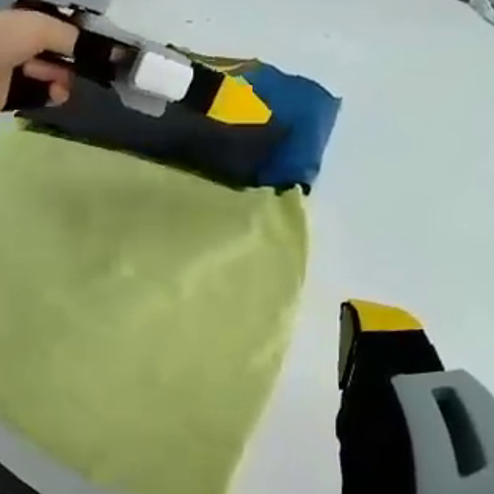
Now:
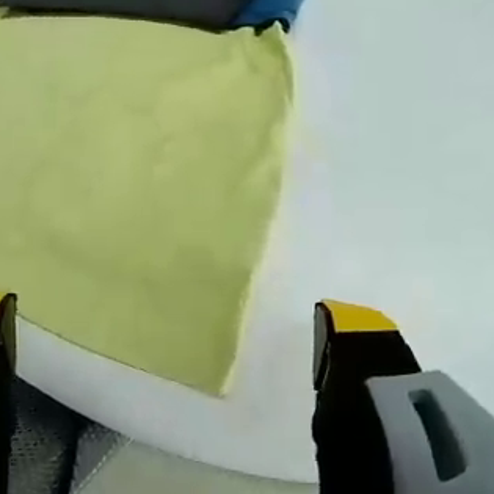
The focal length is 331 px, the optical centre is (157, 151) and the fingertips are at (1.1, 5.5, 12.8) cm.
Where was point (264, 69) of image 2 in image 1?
[280, 242]
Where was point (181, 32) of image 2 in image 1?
[201, 185]
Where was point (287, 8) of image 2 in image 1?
[310, 163]
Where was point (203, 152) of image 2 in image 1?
[213, 332]
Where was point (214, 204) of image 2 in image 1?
[218, 381]
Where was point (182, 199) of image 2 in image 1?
[189, 374]
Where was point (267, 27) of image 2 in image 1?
[288, 189]
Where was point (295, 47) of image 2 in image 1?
[314, 212]
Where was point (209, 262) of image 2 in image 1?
[208, 430]
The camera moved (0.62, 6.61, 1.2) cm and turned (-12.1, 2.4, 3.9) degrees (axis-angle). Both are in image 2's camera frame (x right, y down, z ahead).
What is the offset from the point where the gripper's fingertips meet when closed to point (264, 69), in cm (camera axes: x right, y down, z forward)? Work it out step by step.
Match in image 1: (280, 242)
Lens distortion: too large to triangulate
Estimated depth ≈ 21.4 cm
Right of the camera ≈ 7.3 cm
Down from the camera ≈ -5.6 cm
Offset = (right, down, depth) - fingertips = (7.3, -5.6, 21.4) - (1.1, 5.5, 12.8) = (6.2, -11.1, 8.6) cm
Would the fingertips close on that exact spot? no
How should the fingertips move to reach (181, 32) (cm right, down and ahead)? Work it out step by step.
Match in image 1: (201, 185)
Lens distortion: too large to triangulate
Estimated depth ≈ 25.3 cm
Right of the camera ≈ 1.9 cm
Down from the camera ≈ -9.6 cm
Offset = (right, down, depth) - fingertips = (1.9, -9.6, 25.3) - (1.1, 5.5, 12.8) = (0.8, -15.1, 12.5) cm
Would the fingertips close on that exact spot? no
